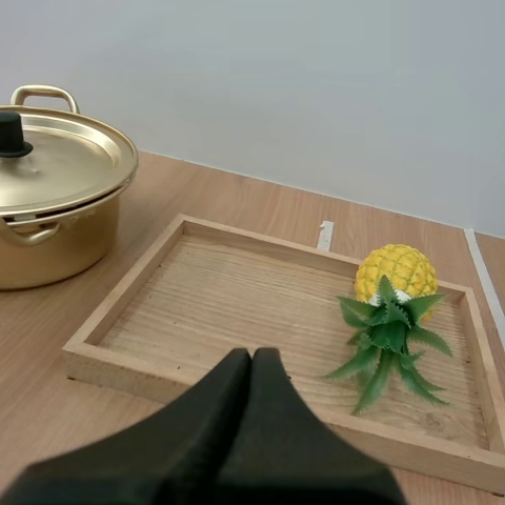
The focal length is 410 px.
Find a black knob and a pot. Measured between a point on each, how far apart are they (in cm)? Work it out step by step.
Black knob: at (1, 125), depth ~ 26.4 cm
Pot: at (46, 173), depth ~ 27.4 cm
Offset in the image plane ~ 3.7 cm
Depth offset = 27.4 - 26.4 = 1.0 cm
Distance = sqrt(offset in the image plane**2 + depth offset**2) = sqrt(3.7**2 + 1.0**2) = 3.8 cm
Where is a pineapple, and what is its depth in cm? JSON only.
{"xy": [397, 284], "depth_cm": 26.8}
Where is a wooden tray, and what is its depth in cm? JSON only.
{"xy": [186, 304], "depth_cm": 29.0}
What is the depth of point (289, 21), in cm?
38.6
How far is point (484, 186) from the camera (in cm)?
44.9
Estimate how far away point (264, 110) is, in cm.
44.0
